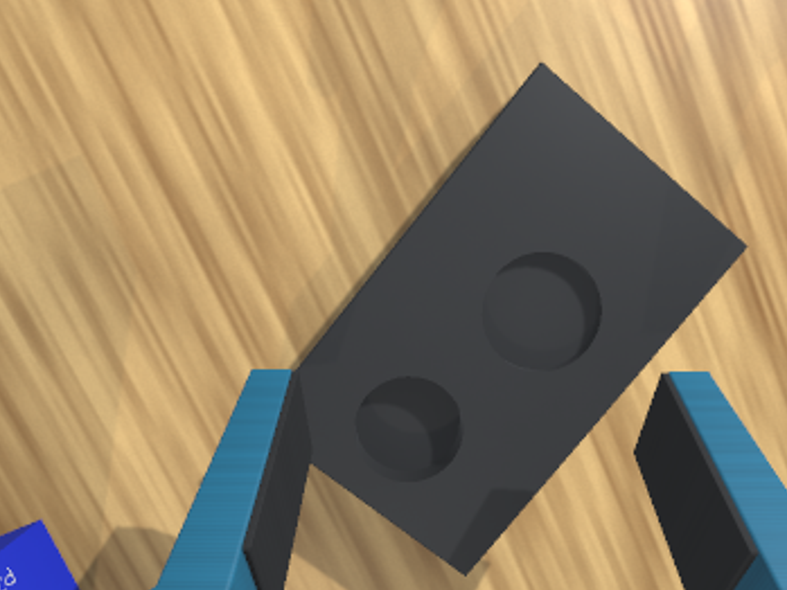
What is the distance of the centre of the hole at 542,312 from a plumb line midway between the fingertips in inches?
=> 1.0
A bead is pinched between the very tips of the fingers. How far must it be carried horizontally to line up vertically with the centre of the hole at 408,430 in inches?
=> 0.6
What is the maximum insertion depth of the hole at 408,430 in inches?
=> 0.3
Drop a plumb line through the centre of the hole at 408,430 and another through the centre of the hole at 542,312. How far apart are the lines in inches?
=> 1.6
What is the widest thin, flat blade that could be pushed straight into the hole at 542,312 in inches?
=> 1.1
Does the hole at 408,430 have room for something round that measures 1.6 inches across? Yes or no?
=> No
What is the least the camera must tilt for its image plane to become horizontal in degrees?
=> 5
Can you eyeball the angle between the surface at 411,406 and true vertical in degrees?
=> 90
